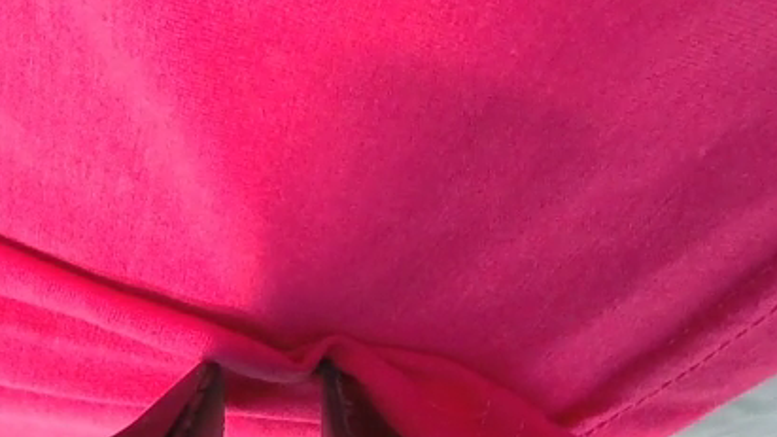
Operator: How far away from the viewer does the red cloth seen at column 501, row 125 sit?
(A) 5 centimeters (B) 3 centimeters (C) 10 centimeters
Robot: C
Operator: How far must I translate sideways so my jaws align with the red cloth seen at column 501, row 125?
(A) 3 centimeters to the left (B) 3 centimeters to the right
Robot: B
